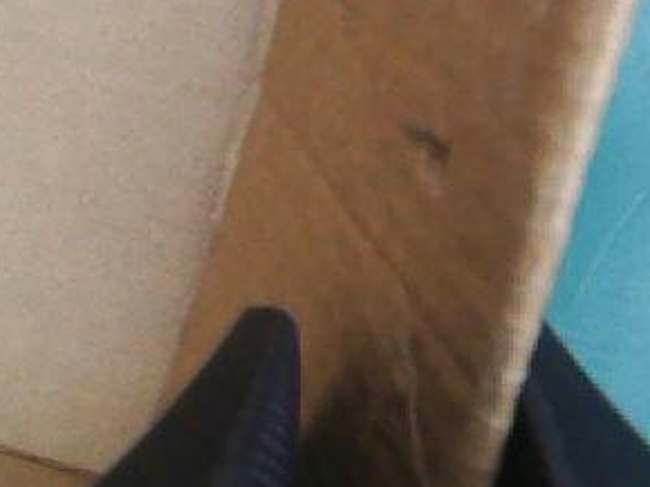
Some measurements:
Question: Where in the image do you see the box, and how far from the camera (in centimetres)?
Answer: (449, 61), 11 cm

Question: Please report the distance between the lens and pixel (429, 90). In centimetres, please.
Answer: 11

